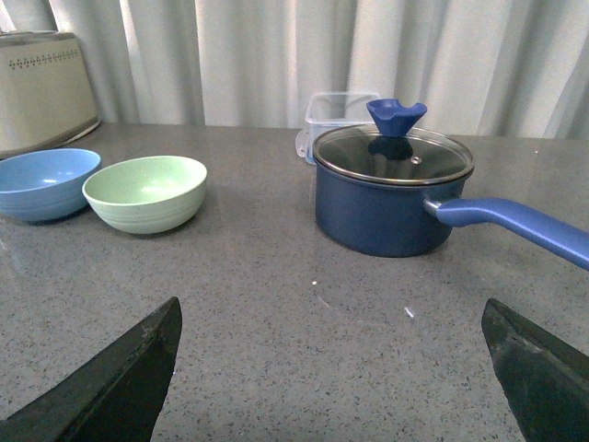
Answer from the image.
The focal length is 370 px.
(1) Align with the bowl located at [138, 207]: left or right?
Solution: left
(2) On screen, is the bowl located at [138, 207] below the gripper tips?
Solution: no
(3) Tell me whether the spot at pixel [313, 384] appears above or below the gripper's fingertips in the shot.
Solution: below
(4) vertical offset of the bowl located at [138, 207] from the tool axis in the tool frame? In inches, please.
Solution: 3.8 in down
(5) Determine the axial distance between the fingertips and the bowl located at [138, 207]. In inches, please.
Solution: around 9.6 in
